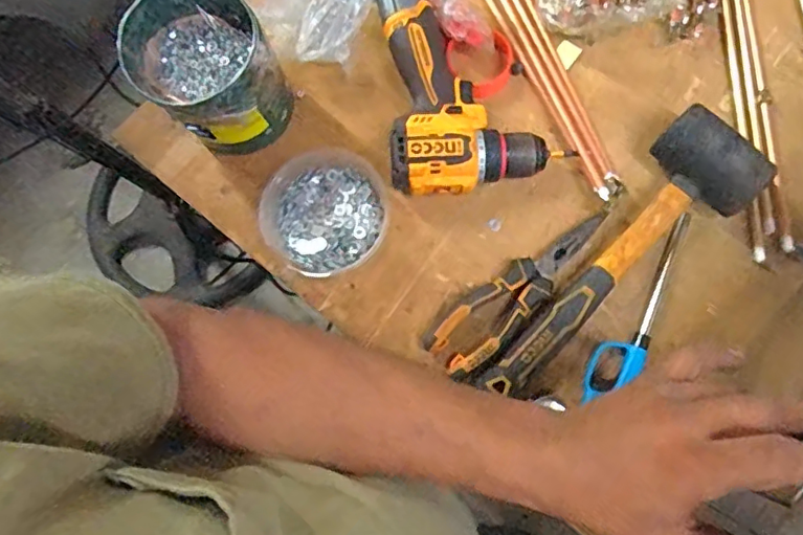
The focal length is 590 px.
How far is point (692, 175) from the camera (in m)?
0.48
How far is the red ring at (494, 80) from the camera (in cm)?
57.3
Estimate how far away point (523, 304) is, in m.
0.52
